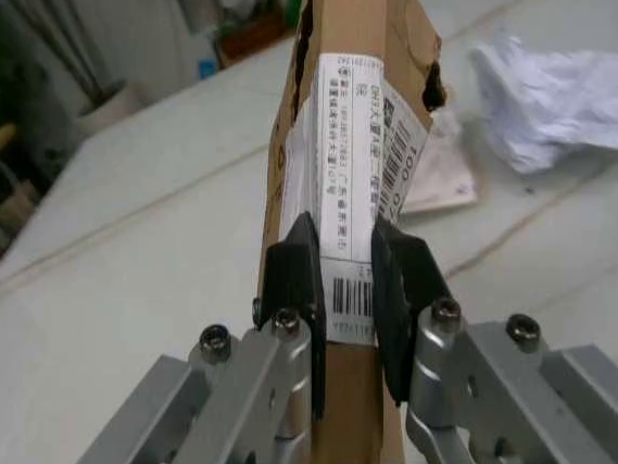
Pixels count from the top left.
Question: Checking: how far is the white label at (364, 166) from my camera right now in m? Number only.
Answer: 0.117

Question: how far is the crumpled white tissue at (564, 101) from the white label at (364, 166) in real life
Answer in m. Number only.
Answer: 0.299

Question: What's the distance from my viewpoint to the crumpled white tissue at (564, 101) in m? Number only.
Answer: 0.317

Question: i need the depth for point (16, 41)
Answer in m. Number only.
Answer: 2.226

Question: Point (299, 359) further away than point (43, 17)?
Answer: No.

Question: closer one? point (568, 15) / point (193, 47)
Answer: point (568, 15)

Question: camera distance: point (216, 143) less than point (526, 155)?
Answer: No.

